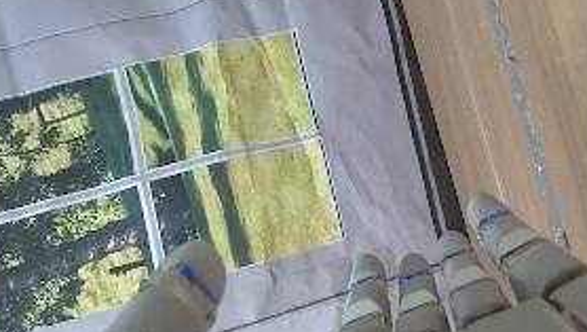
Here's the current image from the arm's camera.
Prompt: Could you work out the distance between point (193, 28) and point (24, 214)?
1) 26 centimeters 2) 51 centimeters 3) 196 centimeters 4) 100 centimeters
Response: 1

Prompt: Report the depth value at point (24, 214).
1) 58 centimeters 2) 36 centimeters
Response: 1

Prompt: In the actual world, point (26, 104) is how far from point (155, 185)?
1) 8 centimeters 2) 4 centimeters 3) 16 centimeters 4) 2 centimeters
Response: 3

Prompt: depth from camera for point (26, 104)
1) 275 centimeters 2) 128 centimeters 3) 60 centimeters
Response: 3

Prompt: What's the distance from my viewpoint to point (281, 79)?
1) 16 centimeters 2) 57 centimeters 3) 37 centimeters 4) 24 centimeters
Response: 2

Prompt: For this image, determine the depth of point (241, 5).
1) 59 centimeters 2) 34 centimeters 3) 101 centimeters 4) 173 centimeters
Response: 1

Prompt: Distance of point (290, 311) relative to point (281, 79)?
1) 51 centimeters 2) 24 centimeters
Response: 2

